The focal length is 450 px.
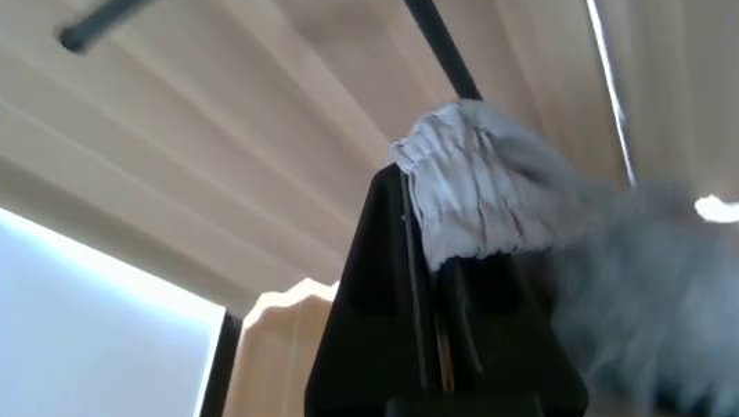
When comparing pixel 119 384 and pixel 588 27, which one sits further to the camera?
pixel 119 384

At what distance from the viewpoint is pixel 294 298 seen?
164.9cm

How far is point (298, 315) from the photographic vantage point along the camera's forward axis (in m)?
1.636

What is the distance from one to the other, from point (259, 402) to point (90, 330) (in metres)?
0.600

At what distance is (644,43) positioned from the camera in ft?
2.171

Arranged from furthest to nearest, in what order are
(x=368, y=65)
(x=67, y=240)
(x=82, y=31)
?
1. (x=67, y=240)
2. (x=368, y=65)
3. (x=82, y=31)

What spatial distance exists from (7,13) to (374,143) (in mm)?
631

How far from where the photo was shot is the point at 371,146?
36.52 inches

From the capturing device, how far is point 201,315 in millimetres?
1528

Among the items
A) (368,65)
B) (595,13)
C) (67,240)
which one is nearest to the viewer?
(595,13)

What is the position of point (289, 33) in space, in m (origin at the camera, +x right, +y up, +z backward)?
(-0.125, 0.274, -0.705)

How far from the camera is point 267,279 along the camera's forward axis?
1.515 m

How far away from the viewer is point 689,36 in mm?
646

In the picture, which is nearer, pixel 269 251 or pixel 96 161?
pixel 96 161

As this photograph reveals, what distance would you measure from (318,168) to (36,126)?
1.830 feet

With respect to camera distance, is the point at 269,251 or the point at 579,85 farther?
the point at 269,251

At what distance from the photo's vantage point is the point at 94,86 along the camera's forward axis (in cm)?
83.4

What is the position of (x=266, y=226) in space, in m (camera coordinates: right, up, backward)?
(-0.280, -0.046, -1.237)

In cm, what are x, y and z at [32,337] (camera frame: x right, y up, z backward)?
(-81.1, -31.0, -111.3)

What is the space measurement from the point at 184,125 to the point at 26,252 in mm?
591

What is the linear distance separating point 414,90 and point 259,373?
4.027 feet

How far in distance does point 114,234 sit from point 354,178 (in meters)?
0.702

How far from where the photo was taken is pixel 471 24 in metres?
0.657
